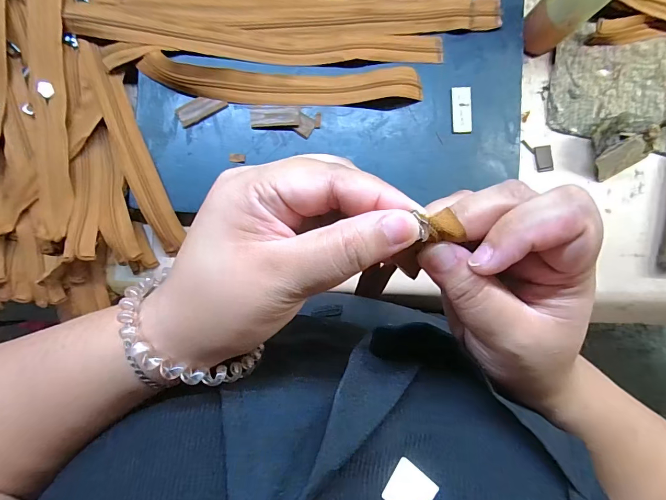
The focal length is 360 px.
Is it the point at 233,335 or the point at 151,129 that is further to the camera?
the point at 151,129

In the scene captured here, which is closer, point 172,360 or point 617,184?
point 172,360

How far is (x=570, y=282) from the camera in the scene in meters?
0.158

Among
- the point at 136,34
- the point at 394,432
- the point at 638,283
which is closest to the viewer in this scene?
the point at 394,432

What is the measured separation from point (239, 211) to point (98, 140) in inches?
12.09

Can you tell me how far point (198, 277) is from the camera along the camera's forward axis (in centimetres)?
14.7

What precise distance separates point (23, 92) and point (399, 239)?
0.411 meters

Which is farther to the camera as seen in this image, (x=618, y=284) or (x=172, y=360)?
(x=618, y=284)

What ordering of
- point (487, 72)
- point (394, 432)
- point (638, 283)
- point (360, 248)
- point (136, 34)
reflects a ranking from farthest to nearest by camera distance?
point (638, 283) → point (487, 72) → point (136, 34) → point (394, 432) → point (360, 248)

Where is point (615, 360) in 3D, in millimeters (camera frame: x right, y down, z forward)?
(1001, 390, 1275)

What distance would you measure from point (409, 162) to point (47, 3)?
1.252 ft

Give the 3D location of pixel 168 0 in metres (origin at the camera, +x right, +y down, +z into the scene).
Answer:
(-0.161, -0.245, 0.353)

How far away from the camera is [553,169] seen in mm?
422

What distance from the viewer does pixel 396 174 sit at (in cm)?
38.7

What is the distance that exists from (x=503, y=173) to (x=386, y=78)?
0.530 feet

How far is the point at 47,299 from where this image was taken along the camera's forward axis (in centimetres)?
35.0

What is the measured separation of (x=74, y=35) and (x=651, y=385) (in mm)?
1797

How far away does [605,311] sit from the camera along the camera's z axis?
17.16 inches

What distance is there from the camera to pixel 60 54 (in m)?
0.347

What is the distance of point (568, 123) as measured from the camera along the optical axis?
1.391 ft

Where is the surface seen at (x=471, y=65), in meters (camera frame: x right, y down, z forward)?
(0.151, -0.201, 0.393)

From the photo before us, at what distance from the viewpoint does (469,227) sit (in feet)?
0.509

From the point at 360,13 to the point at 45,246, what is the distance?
39.1 centimetres
